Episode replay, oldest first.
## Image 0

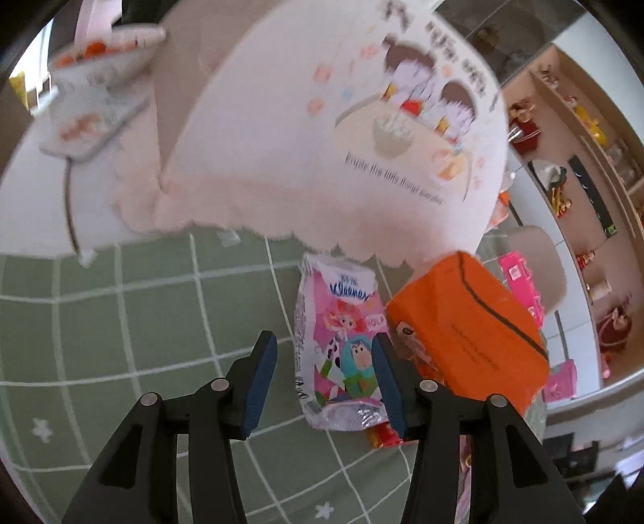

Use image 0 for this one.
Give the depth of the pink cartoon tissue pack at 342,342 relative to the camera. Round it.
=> 13 cm.
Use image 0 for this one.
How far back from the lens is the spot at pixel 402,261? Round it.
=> 23 cm.
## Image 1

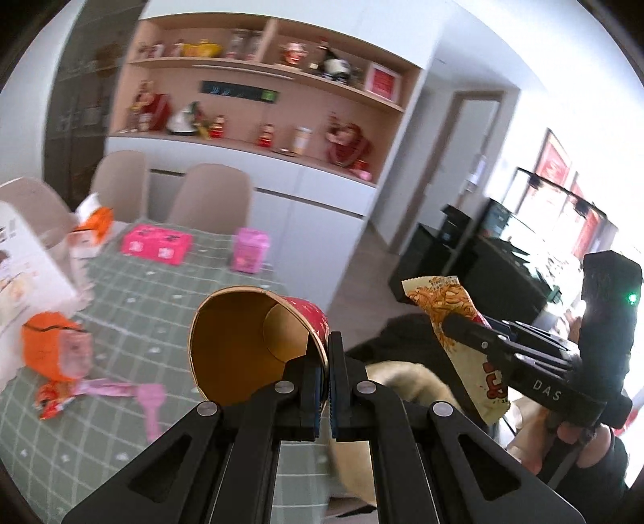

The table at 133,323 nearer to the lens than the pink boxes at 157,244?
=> Yep.
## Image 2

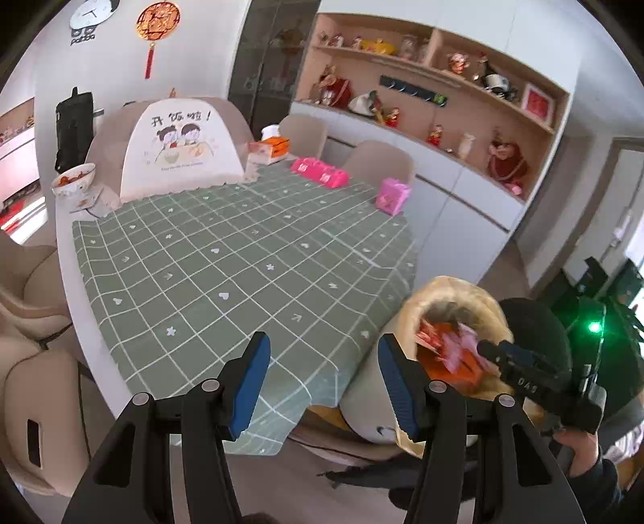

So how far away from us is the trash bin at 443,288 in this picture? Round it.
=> 35 cm.
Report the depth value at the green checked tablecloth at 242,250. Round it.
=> 43 cm.
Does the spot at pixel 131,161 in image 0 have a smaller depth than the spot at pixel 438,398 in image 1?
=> Yep.
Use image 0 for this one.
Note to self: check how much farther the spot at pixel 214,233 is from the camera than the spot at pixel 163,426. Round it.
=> 9 cm.
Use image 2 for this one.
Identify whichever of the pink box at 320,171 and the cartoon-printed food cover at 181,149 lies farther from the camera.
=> The pink box.
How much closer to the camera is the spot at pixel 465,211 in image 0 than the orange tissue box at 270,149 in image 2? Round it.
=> 50 cm.
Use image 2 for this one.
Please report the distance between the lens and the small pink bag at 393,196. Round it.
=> 67 cm.
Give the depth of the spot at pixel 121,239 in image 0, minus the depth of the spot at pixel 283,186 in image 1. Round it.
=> -111 cm.
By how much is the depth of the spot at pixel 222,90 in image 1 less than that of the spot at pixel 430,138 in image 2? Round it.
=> 22 cm.
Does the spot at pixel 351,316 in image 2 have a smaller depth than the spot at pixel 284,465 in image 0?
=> Nope.
